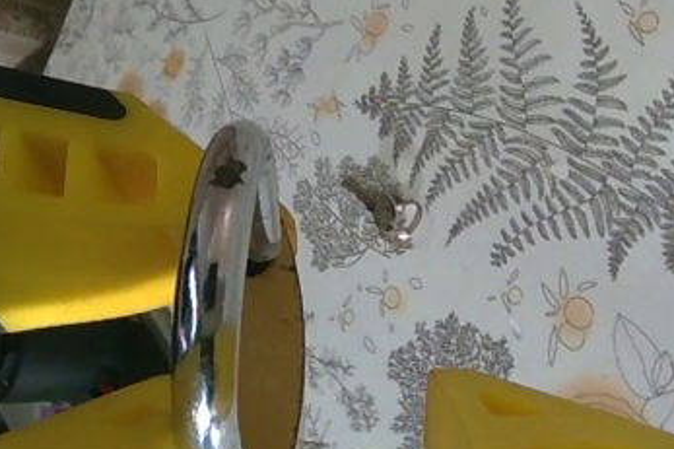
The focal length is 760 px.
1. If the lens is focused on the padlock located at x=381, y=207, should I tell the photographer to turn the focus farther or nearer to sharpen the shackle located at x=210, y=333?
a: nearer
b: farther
a
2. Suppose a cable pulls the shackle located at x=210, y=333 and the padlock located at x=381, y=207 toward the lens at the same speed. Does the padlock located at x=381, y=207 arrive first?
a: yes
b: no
b
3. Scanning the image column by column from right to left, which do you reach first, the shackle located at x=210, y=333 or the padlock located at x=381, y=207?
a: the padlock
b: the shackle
a
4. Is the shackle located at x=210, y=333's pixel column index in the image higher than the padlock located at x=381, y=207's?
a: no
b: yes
a
